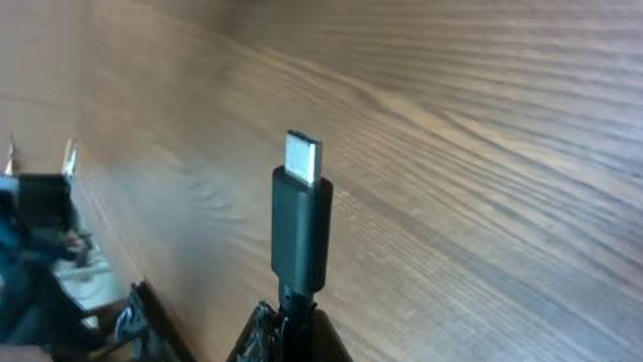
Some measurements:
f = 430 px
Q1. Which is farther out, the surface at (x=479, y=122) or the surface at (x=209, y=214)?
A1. surface at (x=209, y=214)

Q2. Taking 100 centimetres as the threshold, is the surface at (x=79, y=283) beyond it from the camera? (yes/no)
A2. Yes.

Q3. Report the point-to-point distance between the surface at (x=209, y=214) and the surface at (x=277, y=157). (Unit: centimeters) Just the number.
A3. 13.6

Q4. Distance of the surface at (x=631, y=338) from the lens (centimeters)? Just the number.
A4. 20.8

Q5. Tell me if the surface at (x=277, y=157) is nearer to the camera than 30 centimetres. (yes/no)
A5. No.

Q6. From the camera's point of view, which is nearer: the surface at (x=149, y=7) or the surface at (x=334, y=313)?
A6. surface at (x=334, y=313)

